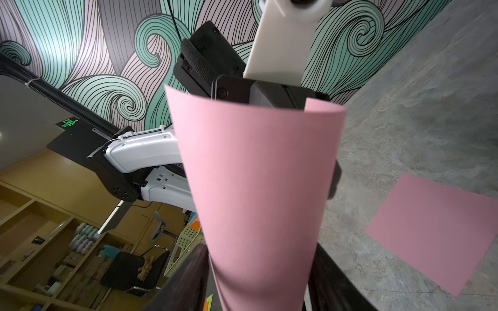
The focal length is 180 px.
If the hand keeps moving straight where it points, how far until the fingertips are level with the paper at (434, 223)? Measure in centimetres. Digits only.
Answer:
11.2
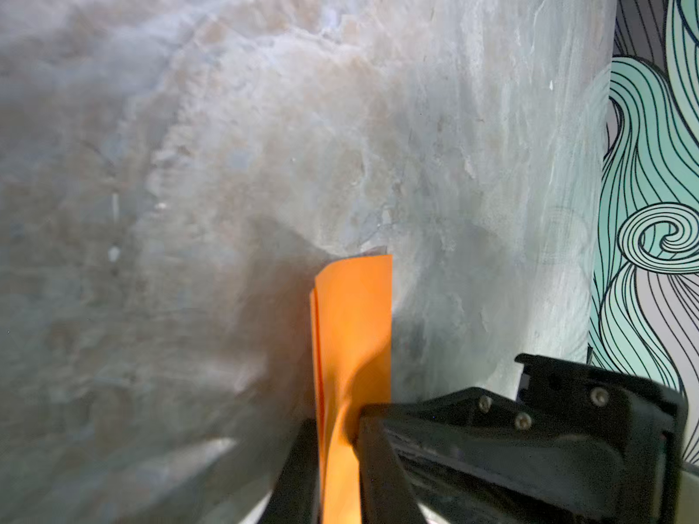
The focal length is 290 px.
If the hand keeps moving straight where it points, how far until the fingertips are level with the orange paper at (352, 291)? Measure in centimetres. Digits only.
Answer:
2.7
